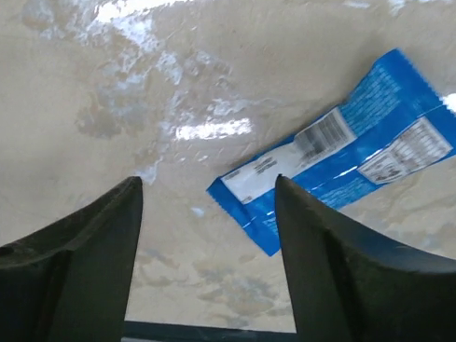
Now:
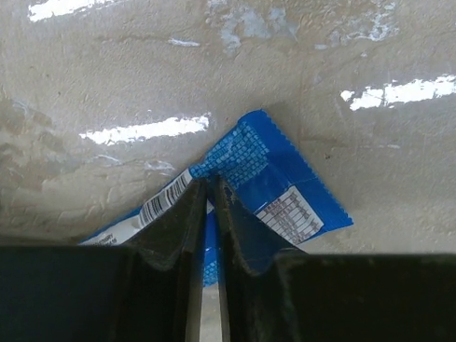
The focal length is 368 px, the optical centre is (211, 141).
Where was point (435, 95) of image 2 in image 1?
out of view
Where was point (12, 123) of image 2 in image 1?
[194, 71]
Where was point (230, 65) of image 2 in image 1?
[393, 23]
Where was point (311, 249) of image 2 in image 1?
on the gripper
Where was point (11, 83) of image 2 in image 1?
[201, 38]
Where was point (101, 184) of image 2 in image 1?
[262, 123]
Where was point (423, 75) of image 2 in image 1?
out of view
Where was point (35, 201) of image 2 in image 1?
[200, 139]
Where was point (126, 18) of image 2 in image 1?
out of view
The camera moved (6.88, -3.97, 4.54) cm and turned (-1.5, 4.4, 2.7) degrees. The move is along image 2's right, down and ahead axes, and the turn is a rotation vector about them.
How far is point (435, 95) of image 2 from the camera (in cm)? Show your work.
Same point in image 1: out of view, so can't triangulate
Depth ≈ 13.6 cm
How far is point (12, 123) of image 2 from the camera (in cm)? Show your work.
Same point in image 1: (194, 71)
Lens distortion: small
With the camera's turn undone = (194, 71) rotated by (1.5, -4.4, -2.7) degrees = (162, 62)
Disparity in x = 162 - 12 = 150 px
Pixels from centre = 162 - 211 = -49 px
Depth = (focal length · move right - pixels from centre · move ahead) / disparity = (368 · 6.88 - (-49) · 4.54) / 150 = (2531.84 - (-222.46)) / 150 = 2754.3 / 150 = 18.4 cm
